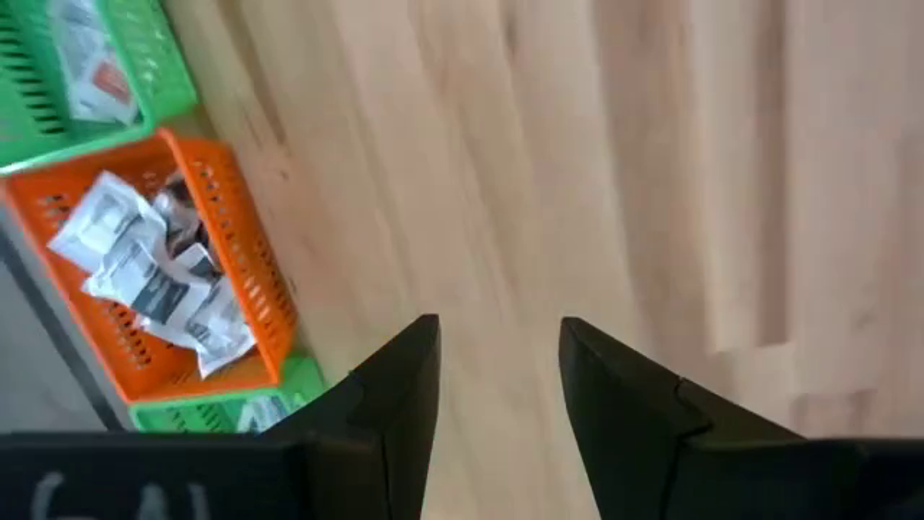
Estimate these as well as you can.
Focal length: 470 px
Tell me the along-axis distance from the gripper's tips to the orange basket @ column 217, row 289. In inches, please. 6.0 inches
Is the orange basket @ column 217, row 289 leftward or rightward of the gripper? Left
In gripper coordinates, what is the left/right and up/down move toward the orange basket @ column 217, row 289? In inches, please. 6.1 inches to the left / 2.0 inches down
